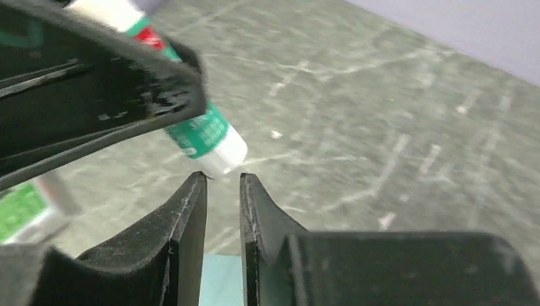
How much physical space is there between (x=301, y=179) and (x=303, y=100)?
0.402 ft

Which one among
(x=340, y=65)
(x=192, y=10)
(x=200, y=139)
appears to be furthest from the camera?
(x=192, y=10)

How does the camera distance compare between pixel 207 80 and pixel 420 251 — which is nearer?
pixel 420 251

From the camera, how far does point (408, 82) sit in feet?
1.866

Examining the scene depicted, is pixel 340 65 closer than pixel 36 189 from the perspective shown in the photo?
No

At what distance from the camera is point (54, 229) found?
491 millimetres

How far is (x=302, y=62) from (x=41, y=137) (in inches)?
20.46

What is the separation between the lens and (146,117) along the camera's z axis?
0.374ft

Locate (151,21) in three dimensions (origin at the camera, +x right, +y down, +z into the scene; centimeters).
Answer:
(-20.8, -23.1, 66.0)

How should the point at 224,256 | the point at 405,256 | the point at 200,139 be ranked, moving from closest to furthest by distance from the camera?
the point at 405,256 → the point at 200,139 → the point at 224,256

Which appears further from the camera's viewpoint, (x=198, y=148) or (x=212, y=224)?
(x=212, y=224)

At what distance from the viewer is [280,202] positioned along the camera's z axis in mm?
500

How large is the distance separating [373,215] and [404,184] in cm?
5.8

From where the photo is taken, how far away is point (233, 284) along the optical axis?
455mm

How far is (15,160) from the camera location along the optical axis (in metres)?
0.106

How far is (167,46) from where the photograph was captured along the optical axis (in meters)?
0.129

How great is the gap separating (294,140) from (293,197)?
0.266ft

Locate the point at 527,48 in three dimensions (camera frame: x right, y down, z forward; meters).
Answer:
(0.336, -0.138, 0.527)

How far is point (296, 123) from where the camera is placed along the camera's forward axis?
549mm

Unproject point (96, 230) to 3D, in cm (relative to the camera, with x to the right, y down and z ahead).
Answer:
(-22.5, 10.1, 49.6)

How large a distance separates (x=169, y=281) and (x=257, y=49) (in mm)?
577

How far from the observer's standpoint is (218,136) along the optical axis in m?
0.134

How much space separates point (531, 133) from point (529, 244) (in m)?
0.147
